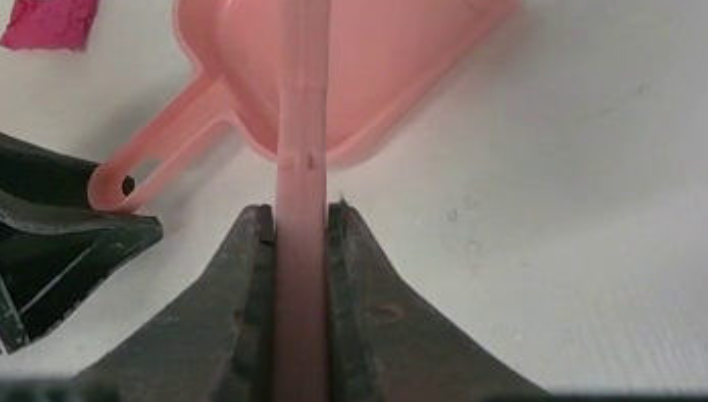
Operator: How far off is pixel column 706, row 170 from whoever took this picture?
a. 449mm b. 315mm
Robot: b. 315mm
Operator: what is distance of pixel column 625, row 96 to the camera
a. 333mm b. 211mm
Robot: a. 333mm
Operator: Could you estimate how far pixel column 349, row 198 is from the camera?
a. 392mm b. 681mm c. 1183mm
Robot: a. 392mm
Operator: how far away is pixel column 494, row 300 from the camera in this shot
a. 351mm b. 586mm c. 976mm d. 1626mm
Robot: a. 351mm
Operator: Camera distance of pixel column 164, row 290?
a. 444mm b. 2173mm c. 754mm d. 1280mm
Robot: a. 444mm
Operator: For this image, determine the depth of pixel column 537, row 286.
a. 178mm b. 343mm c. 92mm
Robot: b. 343mm
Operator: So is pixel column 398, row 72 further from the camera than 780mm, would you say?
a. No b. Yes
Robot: a. No
